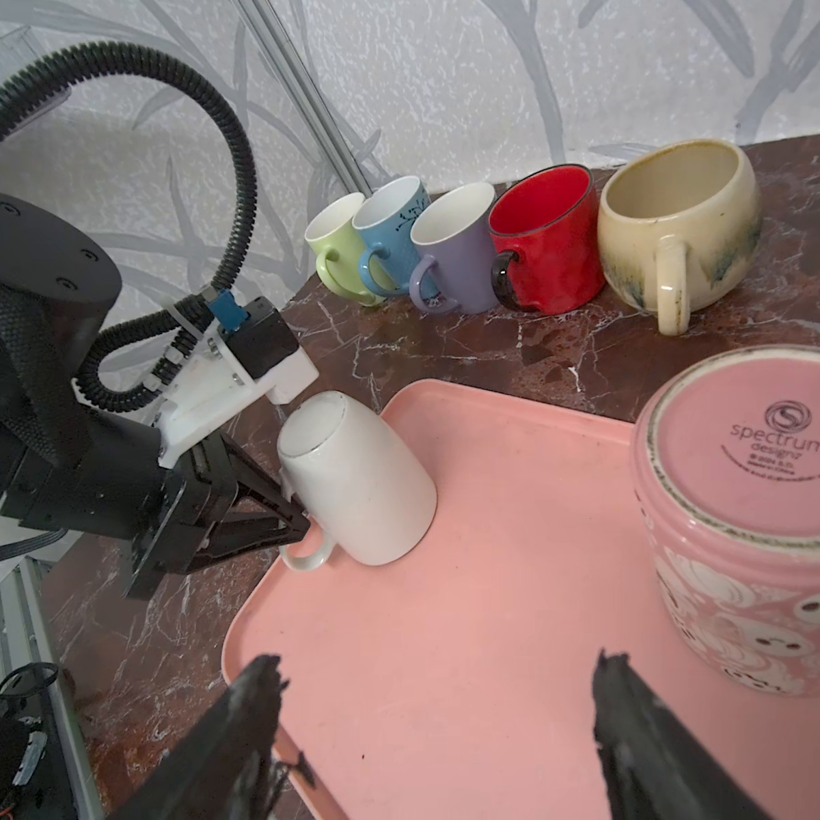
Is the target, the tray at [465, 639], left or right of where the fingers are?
Right.
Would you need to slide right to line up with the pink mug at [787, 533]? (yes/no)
Yes.
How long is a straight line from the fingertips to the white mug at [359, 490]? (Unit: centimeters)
21 centimeters.
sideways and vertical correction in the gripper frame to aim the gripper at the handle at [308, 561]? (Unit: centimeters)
Left: 10 centimeters; down: 16 centimeters.
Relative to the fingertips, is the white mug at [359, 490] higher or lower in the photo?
Higher.
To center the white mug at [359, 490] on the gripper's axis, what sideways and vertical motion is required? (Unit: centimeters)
Left: 5 centimeters; down: 9 centimeters.
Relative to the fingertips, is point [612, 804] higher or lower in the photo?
Lower.
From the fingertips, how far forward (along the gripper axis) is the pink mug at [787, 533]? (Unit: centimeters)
4 centimeters.
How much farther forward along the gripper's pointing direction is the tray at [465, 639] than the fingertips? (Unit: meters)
0.13 meters.
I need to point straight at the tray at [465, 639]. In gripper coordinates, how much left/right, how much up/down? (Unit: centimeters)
Right: 2 centimeters; down: 15 centimeters.
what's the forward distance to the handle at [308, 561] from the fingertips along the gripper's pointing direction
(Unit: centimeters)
20 centimeters.
